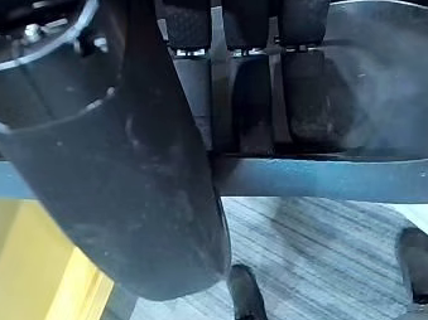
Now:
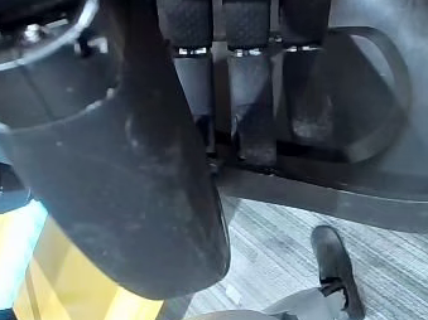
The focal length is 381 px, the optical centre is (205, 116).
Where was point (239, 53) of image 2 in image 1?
moved
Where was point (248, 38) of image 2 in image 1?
moved
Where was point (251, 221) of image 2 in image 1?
hidden
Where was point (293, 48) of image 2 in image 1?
moved
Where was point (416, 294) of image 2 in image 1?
out of view
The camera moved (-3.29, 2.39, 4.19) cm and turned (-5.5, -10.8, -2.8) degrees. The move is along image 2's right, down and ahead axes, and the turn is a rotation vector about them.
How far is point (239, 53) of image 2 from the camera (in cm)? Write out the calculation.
In image 1: it moved, so can't triangulate
Depth: about 10.8 cm
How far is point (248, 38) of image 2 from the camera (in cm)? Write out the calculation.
In image 1: it moved, so can't triangulate
Depth: about 10.6 cm
